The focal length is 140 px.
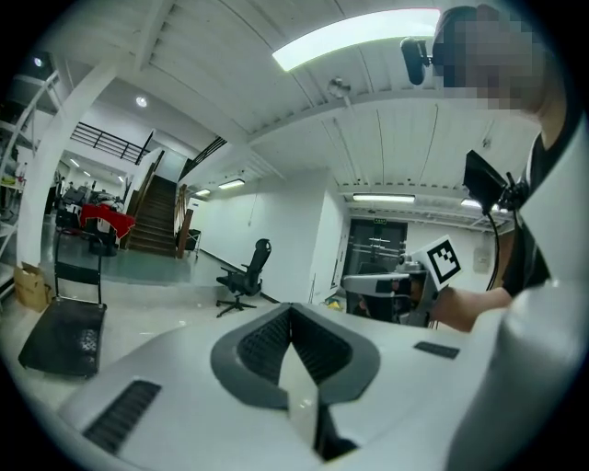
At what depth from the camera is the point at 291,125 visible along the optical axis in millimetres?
1513

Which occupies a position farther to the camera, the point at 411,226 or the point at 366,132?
the point at 411,226

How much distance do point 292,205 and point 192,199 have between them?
4.530 m

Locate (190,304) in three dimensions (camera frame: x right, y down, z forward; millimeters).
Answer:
(-1478, 988, 1637)

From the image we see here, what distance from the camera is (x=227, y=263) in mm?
3743

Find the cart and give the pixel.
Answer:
[63,338]

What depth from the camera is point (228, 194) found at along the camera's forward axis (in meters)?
4.452

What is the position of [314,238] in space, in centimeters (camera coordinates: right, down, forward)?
(39.5, 4.4, 242.9)

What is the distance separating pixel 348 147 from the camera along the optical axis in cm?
189.6

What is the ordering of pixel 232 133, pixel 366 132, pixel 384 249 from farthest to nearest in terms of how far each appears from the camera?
pixel 384 249 > pixel 232 133 > pixel 366 132

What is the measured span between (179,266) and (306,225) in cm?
269.2

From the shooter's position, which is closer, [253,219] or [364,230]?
[253,219]

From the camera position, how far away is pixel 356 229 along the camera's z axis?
14.957ft

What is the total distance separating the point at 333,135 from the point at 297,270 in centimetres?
229.1

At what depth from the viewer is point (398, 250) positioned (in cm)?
371.9

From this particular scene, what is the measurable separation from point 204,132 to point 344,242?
766.8cm

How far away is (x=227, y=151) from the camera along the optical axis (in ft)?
7.874

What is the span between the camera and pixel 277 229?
2927 millimetres
